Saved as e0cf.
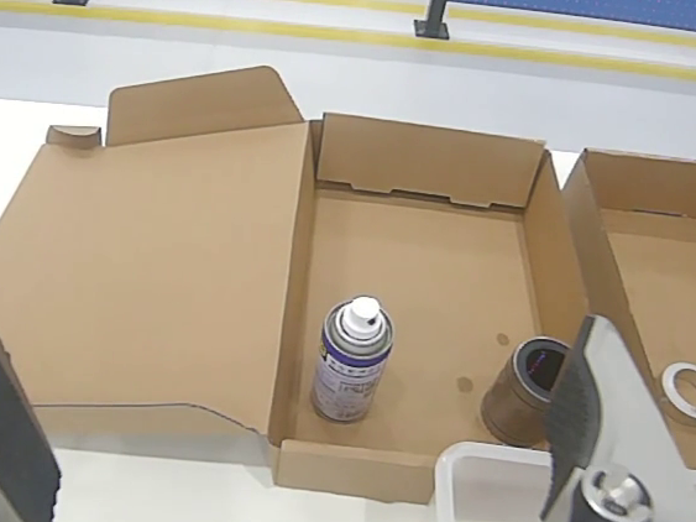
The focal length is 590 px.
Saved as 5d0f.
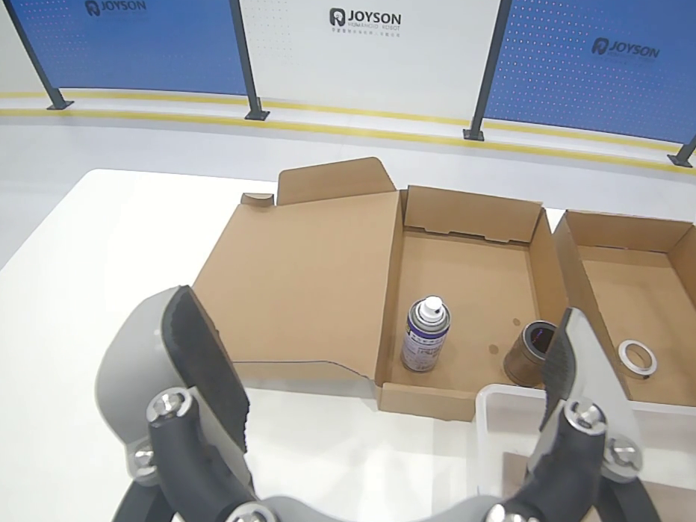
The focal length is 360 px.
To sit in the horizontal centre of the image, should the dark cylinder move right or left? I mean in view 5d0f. left
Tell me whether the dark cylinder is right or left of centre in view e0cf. right
